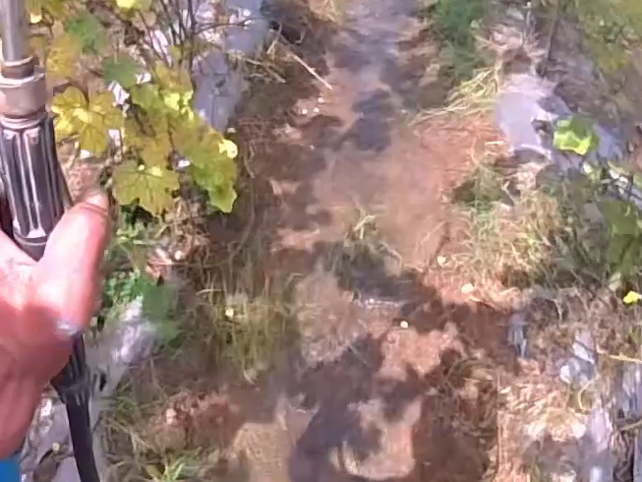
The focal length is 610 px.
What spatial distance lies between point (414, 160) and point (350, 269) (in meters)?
0.52

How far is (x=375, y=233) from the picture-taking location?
1.80m

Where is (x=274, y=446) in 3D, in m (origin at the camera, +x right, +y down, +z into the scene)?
(-0.105, 0.501, 1.418)

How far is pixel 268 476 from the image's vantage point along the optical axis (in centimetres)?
136.0

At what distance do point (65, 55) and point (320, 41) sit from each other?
177.4cm

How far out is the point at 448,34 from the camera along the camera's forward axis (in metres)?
2.40

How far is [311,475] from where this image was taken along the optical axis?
1361 millimetres

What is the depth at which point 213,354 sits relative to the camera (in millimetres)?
1475

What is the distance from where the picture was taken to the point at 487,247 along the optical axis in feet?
5.39

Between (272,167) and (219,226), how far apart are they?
40.2 cm

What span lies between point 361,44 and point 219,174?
1.49 metres

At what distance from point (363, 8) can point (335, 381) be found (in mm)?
2020

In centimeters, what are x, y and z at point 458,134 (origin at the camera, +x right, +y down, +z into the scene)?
(47.7, -36.6, 202.5)

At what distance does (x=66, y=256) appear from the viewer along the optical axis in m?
0.22

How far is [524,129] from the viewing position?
6.382 feet

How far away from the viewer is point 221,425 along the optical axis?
4.591 ft

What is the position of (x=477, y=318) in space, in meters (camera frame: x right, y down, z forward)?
(0.413, 0.196, 1.540)
